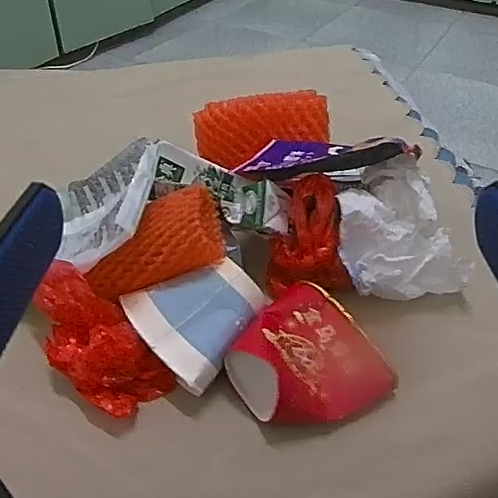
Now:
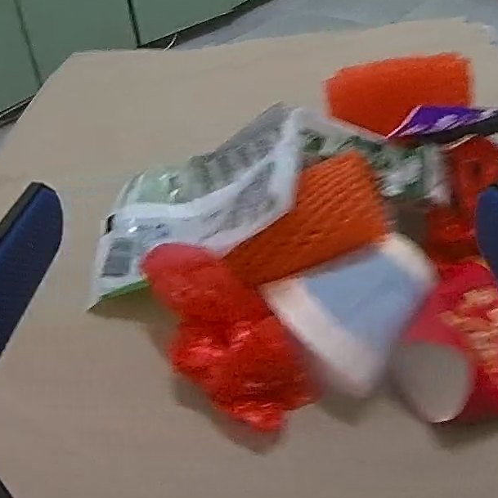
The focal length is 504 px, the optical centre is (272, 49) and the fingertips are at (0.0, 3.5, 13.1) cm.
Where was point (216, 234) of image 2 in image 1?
[83, 251]
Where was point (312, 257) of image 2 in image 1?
[158, 275]
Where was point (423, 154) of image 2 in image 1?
[262, 189]
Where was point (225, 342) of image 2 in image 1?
[86, 342]
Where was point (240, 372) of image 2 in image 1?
[97, 368]
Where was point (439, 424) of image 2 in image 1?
[263, 423]
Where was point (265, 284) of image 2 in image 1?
[121, 296]
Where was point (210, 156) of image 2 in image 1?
[85, 182]
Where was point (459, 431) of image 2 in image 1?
[283, 431]
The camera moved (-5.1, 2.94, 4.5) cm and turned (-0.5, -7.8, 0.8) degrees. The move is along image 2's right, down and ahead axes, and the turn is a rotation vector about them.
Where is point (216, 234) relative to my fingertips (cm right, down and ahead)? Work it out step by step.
Match in image 1: (83, 251)
Lens distortion: too large to triangulate
Depth by eye: about 27.1 cm
Right of the camera: about -3.2 cm
Down from the camera: about 10.5 cm
From the fingertips = (right, down, depth) - fingertips = (-3.2, 10.5, 27.1) - (0.0, 3.5, 13.1) = (-3.2, 7.0, 14.0) cm
Between the fingers? no
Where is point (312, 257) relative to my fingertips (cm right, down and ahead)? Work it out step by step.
Match in image 1: (158, 275)
Lens distortion: too large to triangulate
Depth by eye: about 25.5 cm
Right of the camera: about 2.2 cm
Down from the camera: about 11.2 cm
From the fingertips = (right, down, depth) - fingertips = (2.2, 11.2, 25.5) - (0.0, 3.5, 13.1) = (2.2, 7.7, 12.4) cm
Between the fingers? no
